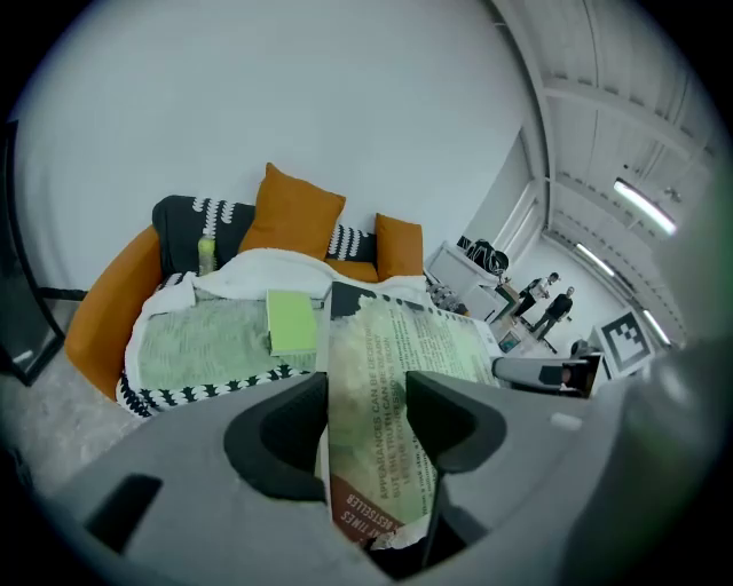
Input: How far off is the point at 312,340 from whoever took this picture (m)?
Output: 0.508 m or so.
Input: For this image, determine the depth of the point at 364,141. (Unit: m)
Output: Roughly 0.697 m from the viewpoint.
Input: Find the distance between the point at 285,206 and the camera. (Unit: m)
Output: About 0.578 m from the camera.
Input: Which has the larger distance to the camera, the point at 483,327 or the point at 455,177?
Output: The point at 455,177, it's more distant.
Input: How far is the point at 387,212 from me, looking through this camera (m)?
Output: That's 1.035 m.
